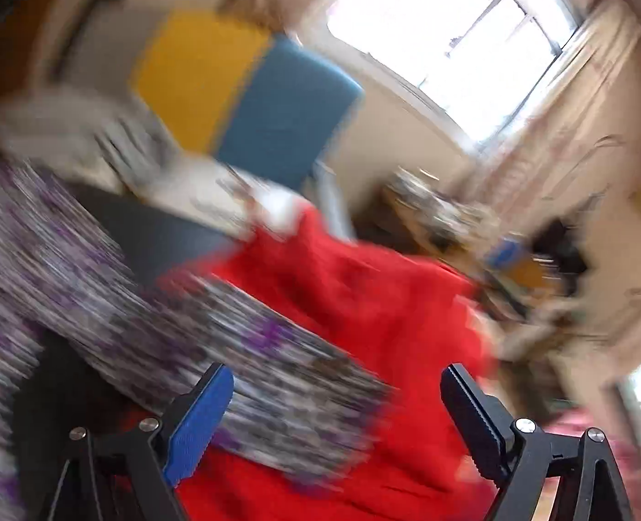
**Question:** Is distance camera to pixel (159, 143) smaller than 300 millimetres? True or false?
**Answer:** false

**Question:** Looking at this photo, would you say pixel (277, 83) is nearer to the camera than pixel (406, 71)? True or false?
**Answer:** true

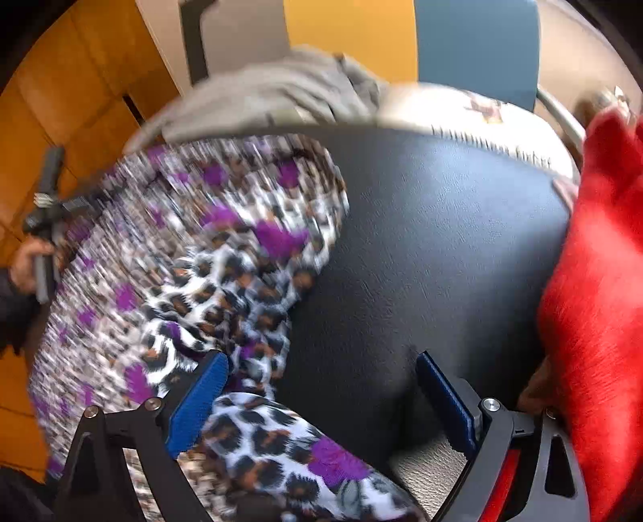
**Question:** Is distance camera to pixel (516, 404) smaller than 50 millimetres? True or false?
**Answer:** false

**Question:** Looking at this photo, would you say pixel (382, 358) is nearer to the camera than pixel (282, 101)? True or false?
**Answer:** true

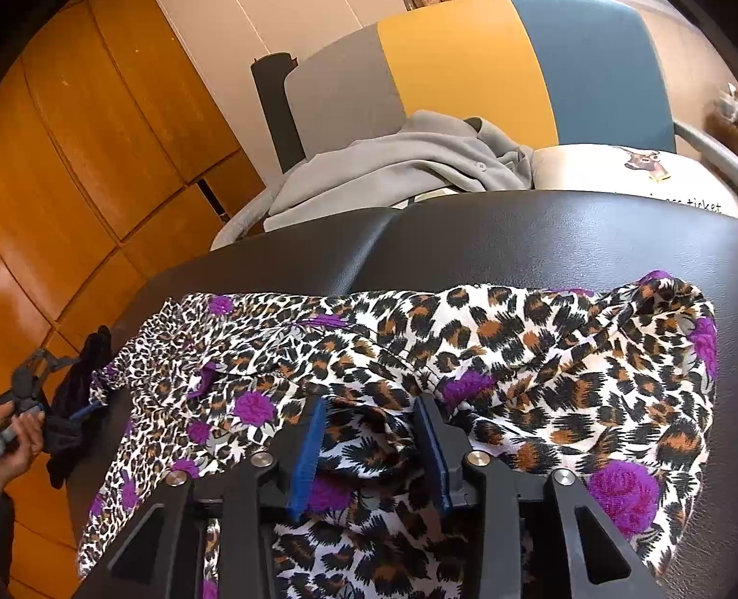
**Question:** Is distance camera to pixel (457, 354) smaller than 60 millimetres? True or false?
**Answer:** false

**Question:** Looking at this photo, would you say pixel (386, 472) is nearer to the camera than pixel (159, 115)? True or false?
**Answer:** true

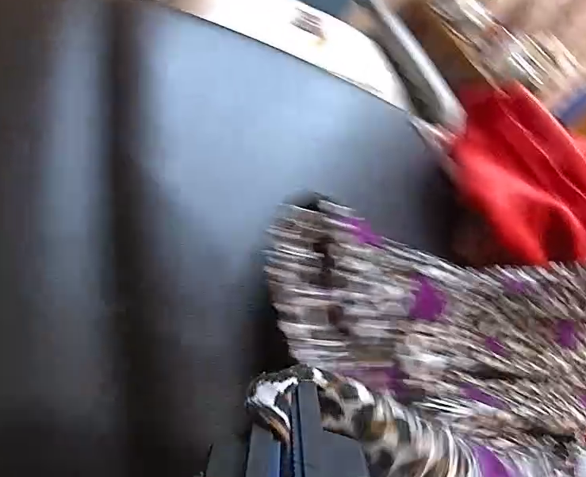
**Question:** Is distance camera to pixel (381, 194) smaller than 220 millimetres? True or false?
**Answer:** false

**Question:** Looking at this photo, would you say pixel (262, 354) is nearer to the camera than pixel (433, 198)? True or false?
**Answer:** true

